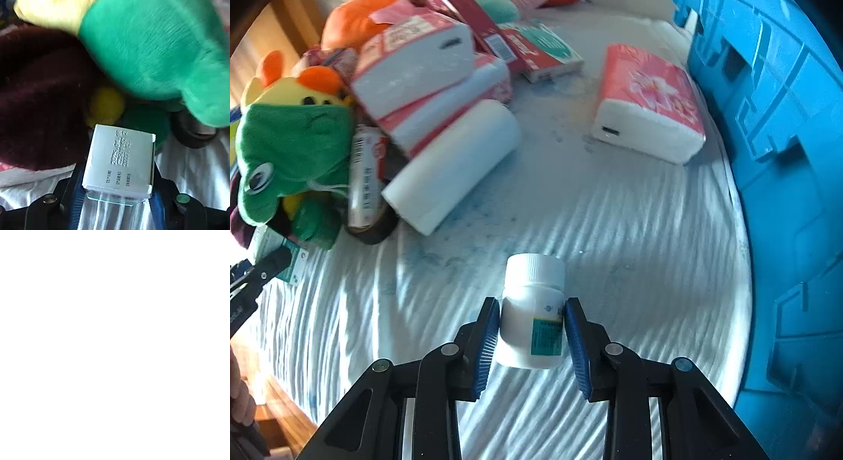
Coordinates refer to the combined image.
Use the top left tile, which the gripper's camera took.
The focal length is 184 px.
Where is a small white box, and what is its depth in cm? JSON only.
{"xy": [120, 160], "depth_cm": 8.7}
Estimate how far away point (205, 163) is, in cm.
12.9
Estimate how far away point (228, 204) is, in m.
0.112
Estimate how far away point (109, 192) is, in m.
0.080
